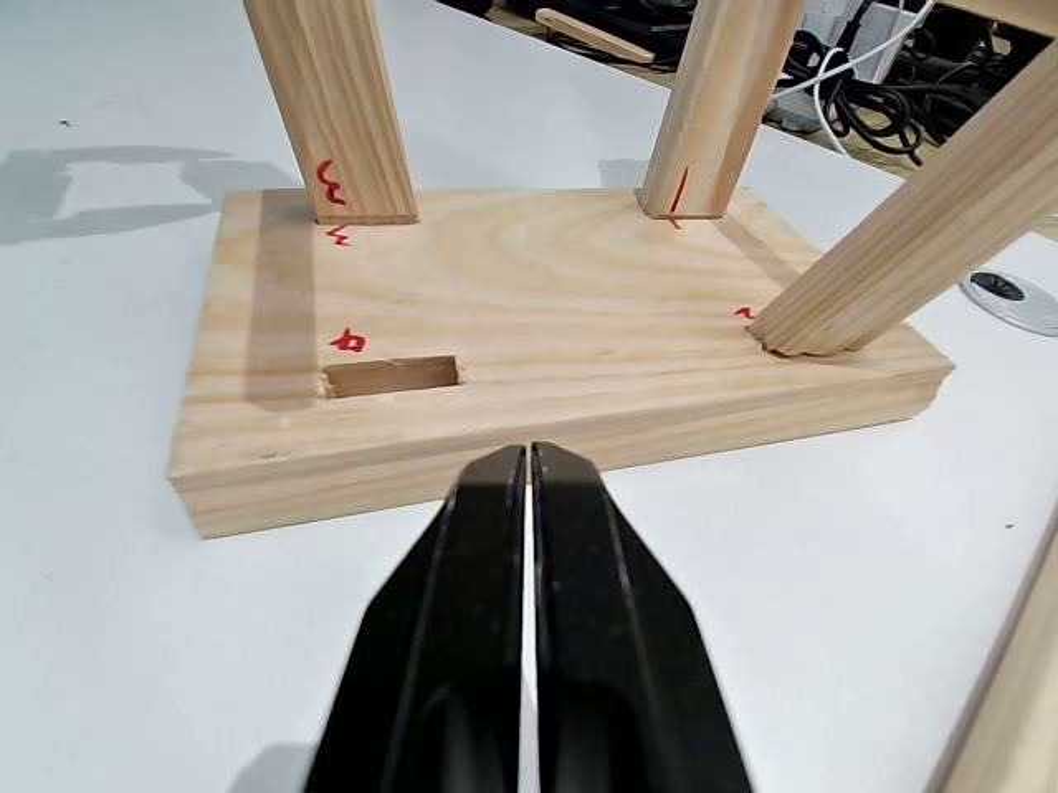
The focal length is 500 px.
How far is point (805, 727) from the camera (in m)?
0.113
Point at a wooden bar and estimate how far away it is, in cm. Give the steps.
Pixel: (321, 50)
Endpoints: (284, 121), (391, 97)
Apparent size = √((391 - 284)² + (121 - 97)²) = 110 px
True size ≈ 3.7 cm
Depth = focal length × true size / apparent size = 500 × 3.7 / 110 = 16.8 cm
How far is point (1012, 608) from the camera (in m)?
0.140
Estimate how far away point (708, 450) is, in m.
0.164
